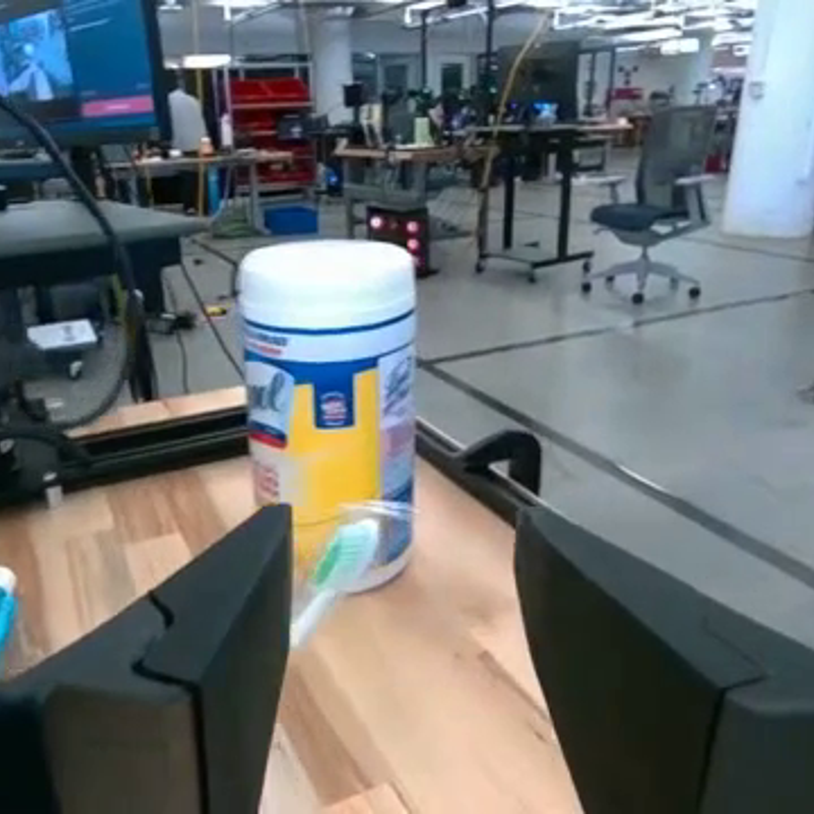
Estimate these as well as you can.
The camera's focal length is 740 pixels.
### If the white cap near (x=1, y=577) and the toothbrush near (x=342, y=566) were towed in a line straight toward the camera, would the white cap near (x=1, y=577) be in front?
no

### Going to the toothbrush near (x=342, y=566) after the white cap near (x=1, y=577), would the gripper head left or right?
right

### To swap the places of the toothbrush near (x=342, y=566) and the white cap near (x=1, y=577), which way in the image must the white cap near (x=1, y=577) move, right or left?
right

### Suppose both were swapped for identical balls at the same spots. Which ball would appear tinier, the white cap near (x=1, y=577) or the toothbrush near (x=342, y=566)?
the white cap

